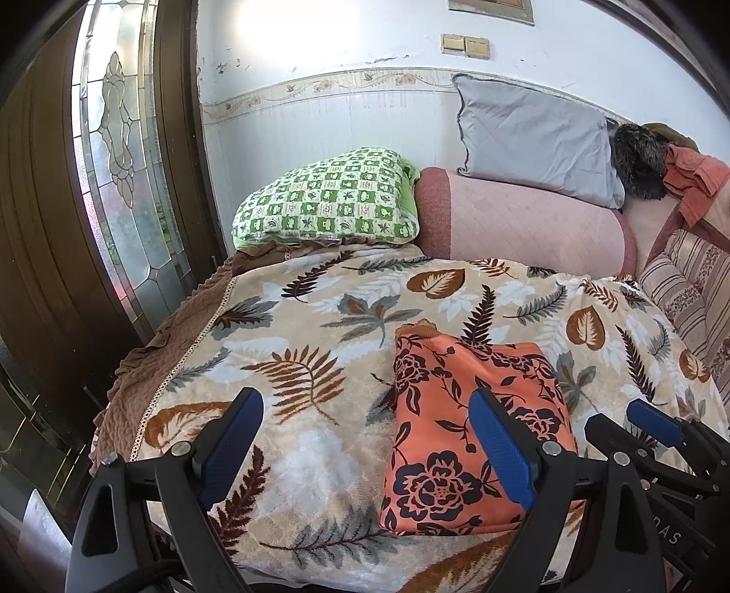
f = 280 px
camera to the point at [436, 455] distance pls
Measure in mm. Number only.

234

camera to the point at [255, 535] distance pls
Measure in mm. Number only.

212

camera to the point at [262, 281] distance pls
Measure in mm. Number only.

595

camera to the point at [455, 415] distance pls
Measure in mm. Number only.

277

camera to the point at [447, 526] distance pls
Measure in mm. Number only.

182

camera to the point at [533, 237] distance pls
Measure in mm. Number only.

667

